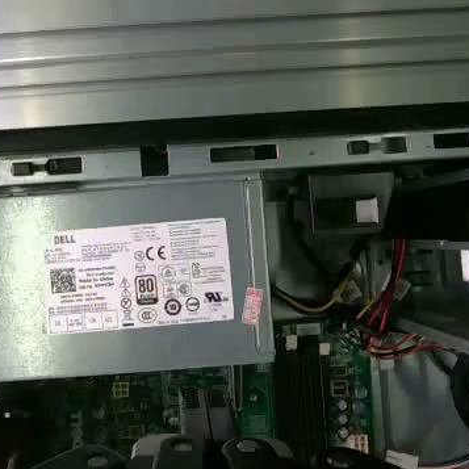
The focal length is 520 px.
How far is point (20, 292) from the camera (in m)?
0.214
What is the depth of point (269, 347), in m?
0.215
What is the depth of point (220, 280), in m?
0.216
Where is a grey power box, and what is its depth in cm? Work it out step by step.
Position in the image: (120, 279)
Edges: (101, 186), (115, 372)
Apparent size = sqrt((115 - 101)^2 + (372 - 186)^2) = 187 px
True size: about 7.7 cm
Depth = focal length * true size / apparent size = 520 * 7.7 / 187 = 21.4 cm
